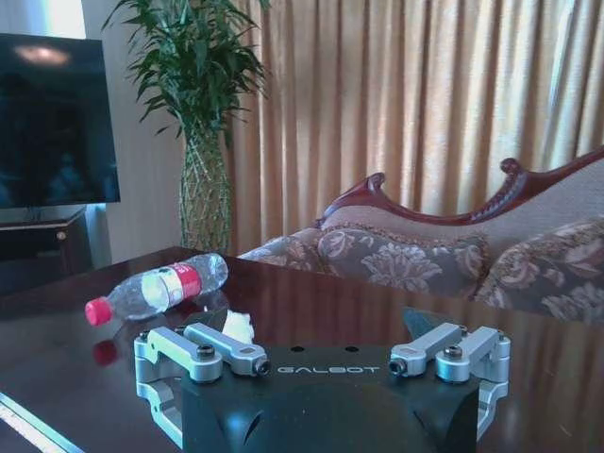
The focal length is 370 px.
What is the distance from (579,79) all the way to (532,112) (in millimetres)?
227

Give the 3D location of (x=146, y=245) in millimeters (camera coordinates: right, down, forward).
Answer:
(-1169, 131, 2853)

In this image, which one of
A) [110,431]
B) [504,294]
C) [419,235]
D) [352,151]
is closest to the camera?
[110,431]

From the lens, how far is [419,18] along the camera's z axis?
2043mm

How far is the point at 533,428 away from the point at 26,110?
256.1 cm

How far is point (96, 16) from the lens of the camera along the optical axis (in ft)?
7.693

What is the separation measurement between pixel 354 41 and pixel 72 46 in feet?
5.390

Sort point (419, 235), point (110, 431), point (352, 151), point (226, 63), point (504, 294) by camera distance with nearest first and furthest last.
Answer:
point (110, 431), point (504, 294), point (419, 235), point (226, 63), point (352, 151)

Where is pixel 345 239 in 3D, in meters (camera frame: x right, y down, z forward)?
(0.210, 0.045, 1.618)

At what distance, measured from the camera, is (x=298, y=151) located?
2608 millimetres

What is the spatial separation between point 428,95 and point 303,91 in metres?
0.828

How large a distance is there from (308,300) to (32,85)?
227.0 cm

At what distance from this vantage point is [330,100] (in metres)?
2.416

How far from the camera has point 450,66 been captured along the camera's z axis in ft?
6.597

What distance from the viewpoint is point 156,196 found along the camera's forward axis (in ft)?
9.481

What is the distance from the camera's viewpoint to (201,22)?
6.591 feet

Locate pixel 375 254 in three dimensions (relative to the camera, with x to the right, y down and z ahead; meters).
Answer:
(0.326, 0.107, 1.559)

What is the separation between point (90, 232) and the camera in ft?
8.160

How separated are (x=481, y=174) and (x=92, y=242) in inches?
98.60

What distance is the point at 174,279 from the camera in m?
0.516

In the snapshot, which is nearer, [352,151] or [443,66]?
[443,66]

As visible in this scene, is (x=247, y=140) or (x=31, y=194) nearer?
(x=31, y=194)
